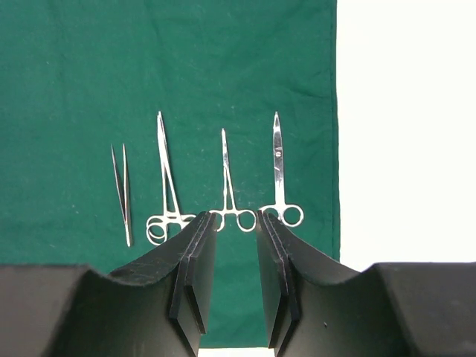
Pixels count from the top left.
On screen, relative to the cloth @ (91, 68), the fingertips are lower.
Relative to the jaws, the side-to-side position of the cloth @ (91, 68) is 165 mm to the left.
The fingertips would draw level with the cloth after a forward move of 233 mm.
